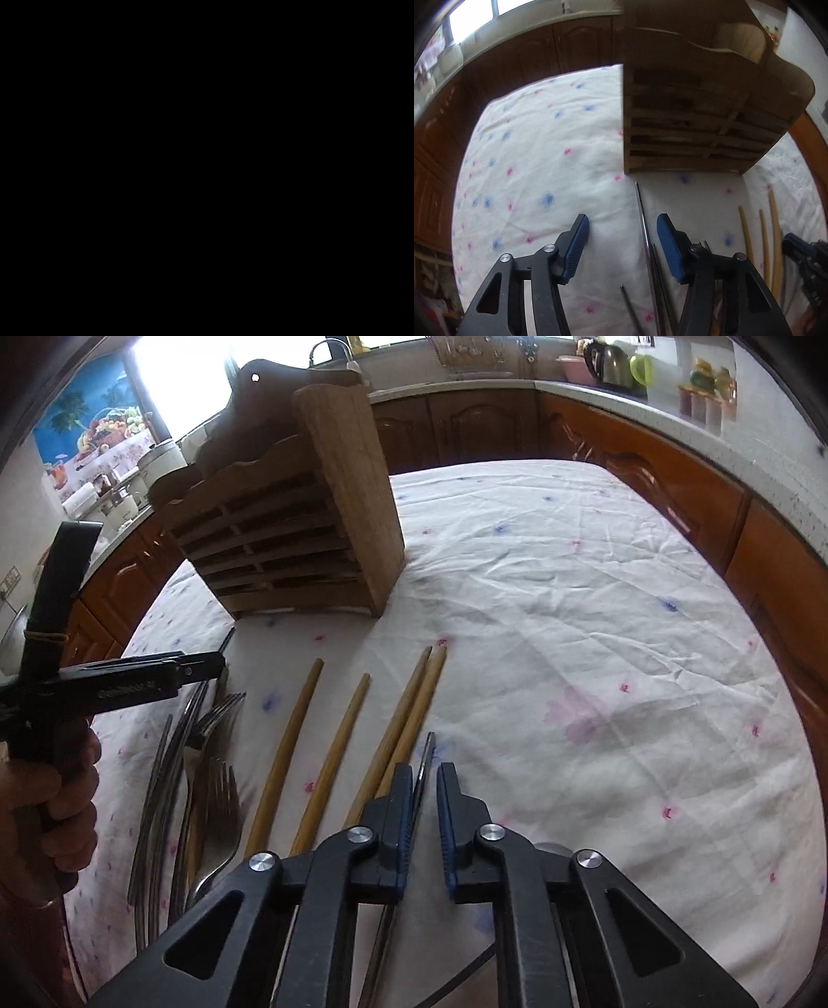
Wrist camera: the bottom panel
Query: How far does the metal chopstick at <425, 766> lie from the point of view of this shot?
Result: The metal chopstick at <425, 766> sits about 13.0 cm away.
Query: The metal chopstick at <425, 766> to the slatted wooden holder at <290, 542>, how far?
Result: I get 13.6 cm.
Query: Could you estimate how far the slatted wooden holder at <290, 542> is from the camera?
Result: Somewhere near 15.2 cm.
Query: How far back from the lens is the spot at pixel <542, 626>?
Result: 15.7 cm or so.
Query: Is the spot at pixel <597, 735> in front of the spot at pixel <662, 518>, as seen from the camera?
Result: yes
